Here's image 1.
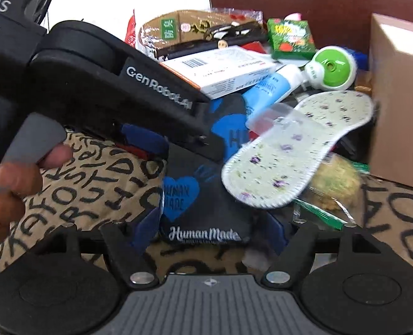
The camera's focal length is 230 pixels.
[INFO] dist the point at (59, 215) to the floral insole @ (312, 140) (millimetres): 244
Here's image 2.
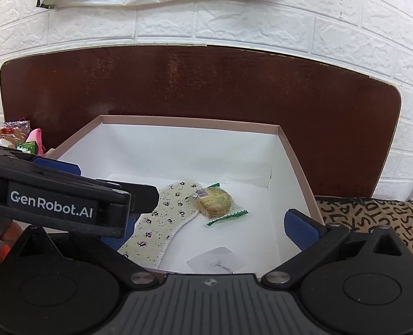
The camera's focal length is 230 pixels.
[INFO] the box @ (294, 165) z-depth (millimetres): 259
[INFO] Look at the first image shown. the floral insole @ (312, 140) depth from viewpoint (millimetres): 172
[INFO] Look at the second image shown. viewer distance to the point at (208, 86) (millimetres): 336
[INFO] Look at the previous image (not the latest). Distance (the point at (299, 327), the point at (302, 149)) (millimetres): 145
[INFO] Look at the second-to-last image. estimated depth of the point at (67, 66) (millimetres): 63
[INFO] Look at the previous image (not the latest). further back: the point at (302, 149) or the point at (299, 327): point at (302, 149)
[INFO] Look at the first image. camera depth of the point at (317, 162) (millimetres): 153
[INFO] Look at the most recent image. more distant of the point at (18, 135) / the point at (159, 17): point at (18, 135)
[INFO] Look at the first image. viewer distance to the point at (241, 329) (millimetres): 41
